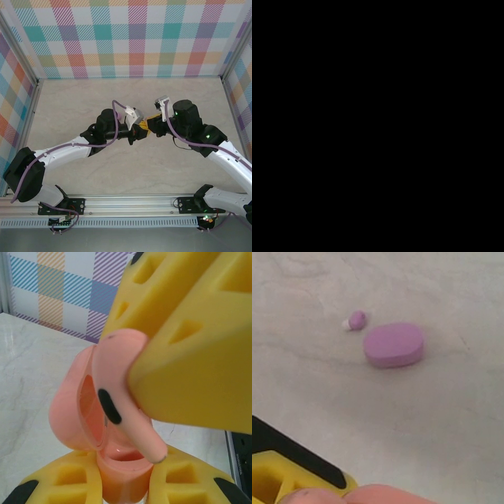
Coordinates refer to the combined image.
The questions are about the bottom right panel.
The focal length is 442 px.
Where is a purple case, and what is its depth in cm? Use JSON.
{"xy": [393, 345], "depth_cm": 43.0}
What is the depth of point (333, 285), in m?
0.53
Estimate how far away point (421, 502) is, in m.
0.11
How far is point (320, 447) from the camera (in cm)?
42.1
